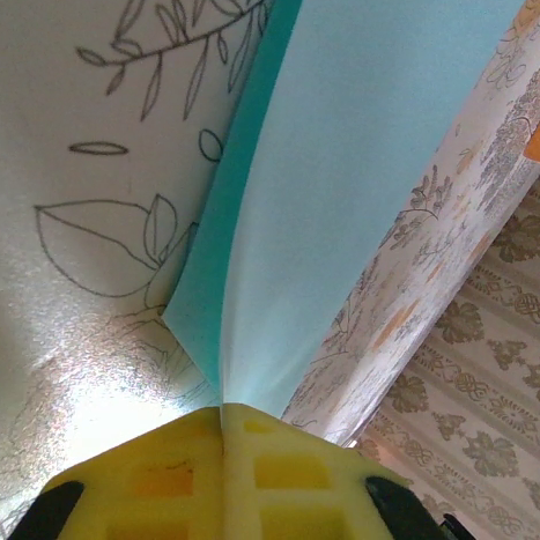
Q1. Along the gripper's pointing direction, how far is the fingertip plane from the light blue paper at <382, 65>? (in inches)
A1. 1 inch

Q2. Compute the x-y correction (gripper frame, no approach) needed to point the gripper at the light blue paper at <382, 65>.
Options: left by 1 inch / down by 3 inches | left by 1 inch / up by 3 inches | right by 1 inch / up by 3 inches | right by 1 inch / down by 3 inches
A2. right by 1 inch / up by 3 inches

